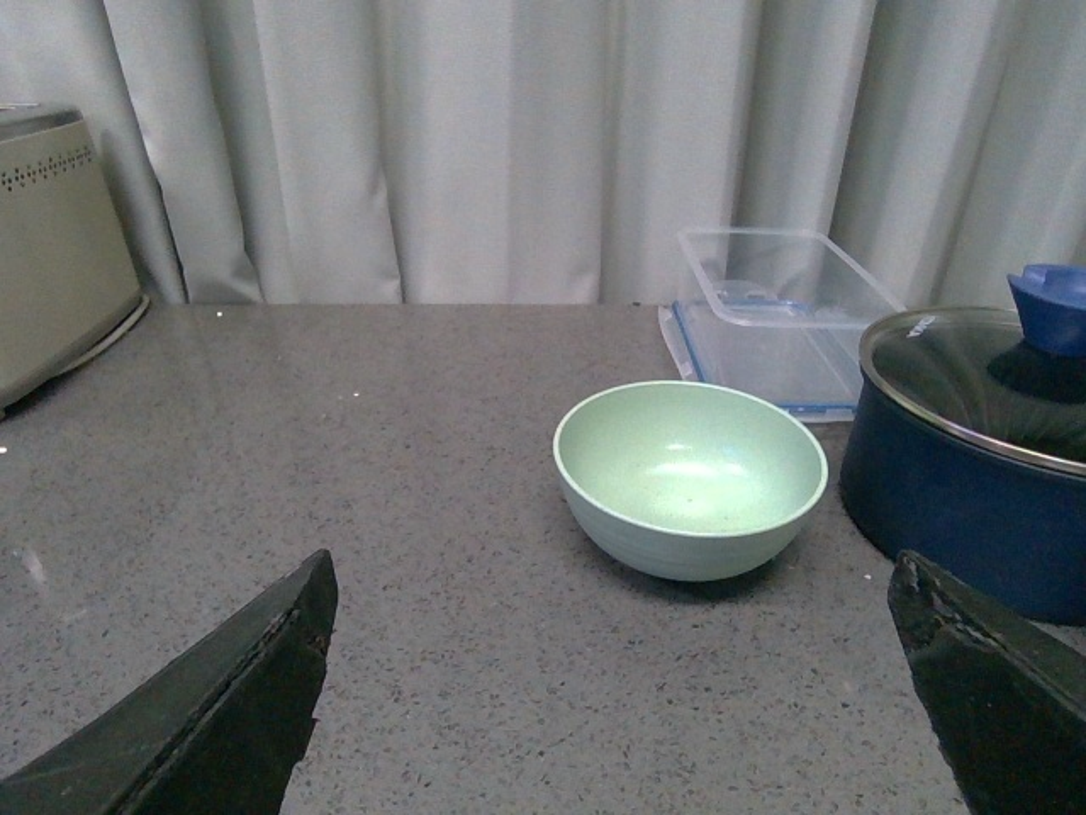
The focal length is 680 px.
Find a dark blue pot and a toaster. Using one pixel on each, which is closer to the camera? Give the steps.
Dark blue pot: at (996, 518), depth ≈ 30.5 cm
Toaster: at (70, 287), depth ≈ 54.4 cm
Compare the depths: 30.5 < 54.4
Closer: dark blue pot
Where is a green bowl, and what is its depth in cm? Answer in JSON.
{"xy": [691, 479], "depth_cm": 40.0}
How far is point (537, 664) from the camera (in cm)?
30.2
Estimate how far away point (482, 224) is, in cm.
62.9
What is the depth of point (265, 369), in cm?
56.9
